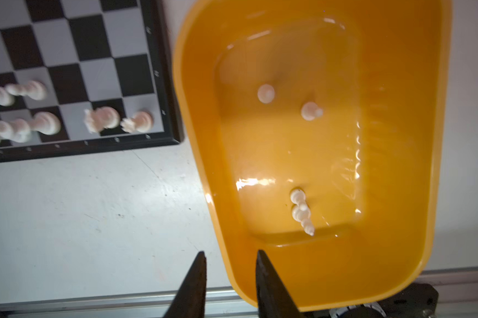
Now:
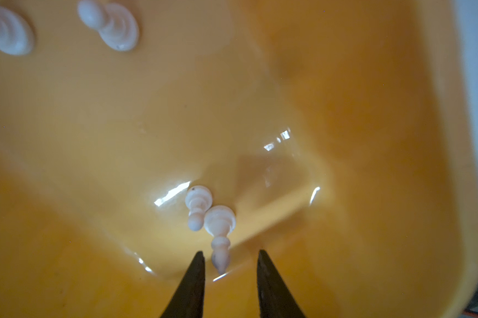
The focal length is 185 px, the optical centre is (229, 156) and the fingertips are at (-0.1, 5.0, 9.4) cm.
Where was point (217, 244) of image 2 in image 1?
[307, 222]
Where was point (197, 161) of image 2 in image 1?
[306, 177]
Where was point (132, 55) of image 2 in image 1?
[305, 120]
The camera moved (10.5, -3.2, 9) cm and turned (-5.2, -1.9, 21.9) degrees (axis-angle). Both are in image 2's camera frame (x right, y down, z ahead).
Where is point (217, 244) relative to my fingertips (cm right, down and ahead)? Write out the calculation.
In image 1: (307, 222)
Lens distortion: small
With the camera's turn undone = (307, 222) rotated by (5.2, 1.9, -21.9) degrees = (328, 170)
Parallax in x = 328 - 217 = 111 px
Pixels from centre = 328 - 229 = 99 px
Depth = (focal length * move right - pixels from centre * move ahead) / parallax = (185 * 10.5 - 99 * 9) / 111 = (1942.5 - 891) / 111 = 1051.5 / 111 = 9.5 cm
Right of the camera: about -0.6 cm
Down from the camera: about 4.2 cm
Offset = (right, down, depth) - fingertips = (-0.6, 4.2, 9.5) - (-0.1, 5.0, 9.4) = (-0.5, -0.8, 0.1) cm
Between the fingers? yes
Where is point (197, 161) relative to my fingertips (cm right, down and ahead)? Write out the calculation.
In image 1: (306, 177)
Lens distortion: small
With the camera's turn undone = (306, 177) rotated by (5.2, 1.9, -21.9) degrees = (312, 129)
Parallax in x = 312 - 197 = 115 px
Pixels from centre = 312 - 229 = 83 px
Depth = (focal length * move right - pixels from centre * move ahead) / parallax = (185 * 10.5 - 83 * 9) / 115 = (1942.5 - 747) / 115 = 1195.5 / 115 = 10.4 cm
Right of the camera = (x - centre x) * depth / focal length = (197 - 229) * 10.4 / 185 = -1.8 cm
Down from the camera = (y - centre y) * depth / focal length = (161 - 156) * 10.4 / 185 = 0.3 cm
Offset = (right, down, depth) - fingertips = (-1.8, 0.3, 10.4) - (-0.1, 5.0, 9.4) = (-1.7, -4.7, 1.0) cm
Between the fingers? no
